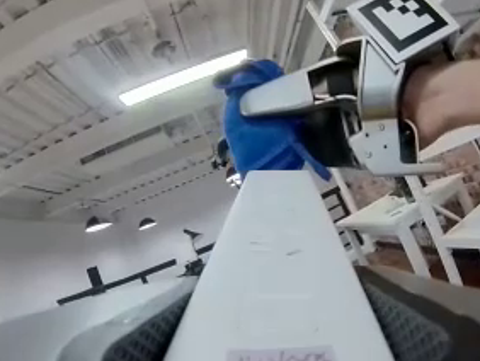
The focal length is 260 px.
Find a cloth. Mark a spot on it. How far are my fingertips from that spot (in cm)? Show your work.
Where the fingertips would meet: pixel (282, 270), depth ≈ 11.0 cm
Cloth: pixel (257, 123), depth ≈ 22.6 cm
Ahead = object depth - fingertip depth = 22.6 - 11.0 = 11.6 cm
Right of the fingertips ≈ -1.4 cm
Down from the fingertips ≈ -7.9 cm
Distance = √(ahead² + right² + down²) = √(11.6² + (-1.4)² + (-7.9)²) = 14.1 cm
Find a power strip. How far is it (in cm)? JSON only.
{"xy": [276, 275], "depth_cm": 8.5}
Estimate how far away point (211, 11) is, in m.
2.16
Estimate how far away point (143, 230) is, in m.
4.27
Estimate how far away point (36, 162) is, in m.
2.66
